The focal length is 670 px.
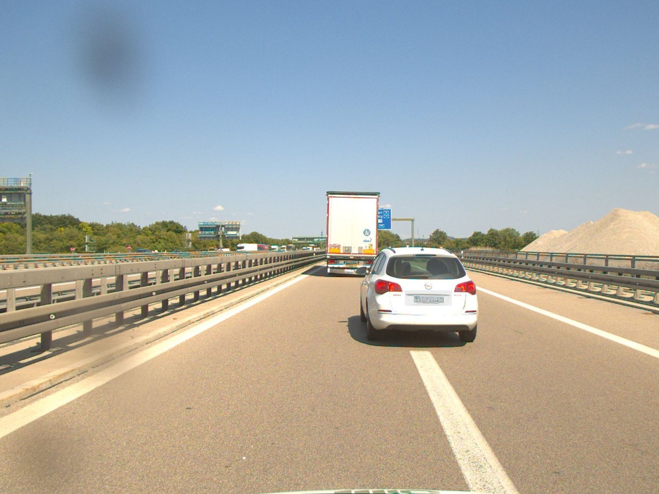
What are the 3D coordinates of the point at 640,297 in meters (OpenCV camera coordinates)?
(8.87, 1.38, 18.70)

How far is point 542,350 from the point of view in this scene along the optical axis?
9854mm

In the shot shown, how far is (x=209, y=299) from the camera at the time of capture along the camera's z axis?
689 inches

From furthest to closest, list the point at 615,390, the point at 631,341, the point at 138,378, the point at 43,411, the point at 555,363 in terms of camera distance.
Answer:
the point at 631,341, the point at 555,363, the point at 138,378, the point at 615,390, the point at 43,411

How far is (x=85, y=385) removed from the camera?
732 cm

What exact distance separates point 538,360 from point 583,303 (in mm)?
9985

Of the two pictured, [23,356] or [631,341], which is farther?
[631,341]

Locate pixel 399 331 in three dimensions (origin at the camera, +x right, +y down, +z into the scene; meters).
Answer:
(0.98, 1.12, 9.27)

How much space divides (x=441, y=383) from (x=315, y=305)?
9722mm

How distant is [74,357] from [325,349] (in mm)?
3434

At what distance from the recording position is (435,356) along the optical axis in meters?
9.30

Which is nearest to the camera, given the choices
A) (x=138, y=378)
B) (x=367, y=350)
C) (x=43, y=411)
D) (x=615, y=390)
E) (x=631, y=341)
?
(x=43, y=411)

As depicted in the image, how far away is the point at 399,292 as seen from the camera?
30.9 ft

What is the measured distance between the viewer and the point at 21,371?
7.74 m

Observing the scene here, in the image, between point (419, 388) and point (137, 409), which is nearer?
point (137, 409)

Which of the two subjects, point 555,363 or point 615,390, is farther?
point 555,363

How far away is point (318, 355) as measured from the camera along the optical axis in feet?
30.6

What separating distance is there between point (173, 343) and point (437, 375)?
4447 millimetres

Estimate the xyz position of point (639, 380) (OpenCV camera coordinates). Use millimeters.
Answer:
(3626, 1497, 7689)

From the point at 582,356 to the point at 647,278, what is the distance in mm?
10055

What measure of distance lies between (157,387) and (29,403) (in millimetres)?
1273

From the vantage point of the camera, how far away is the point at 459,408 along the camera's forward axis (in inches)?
248

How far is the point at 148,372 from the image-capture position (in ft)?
26.6
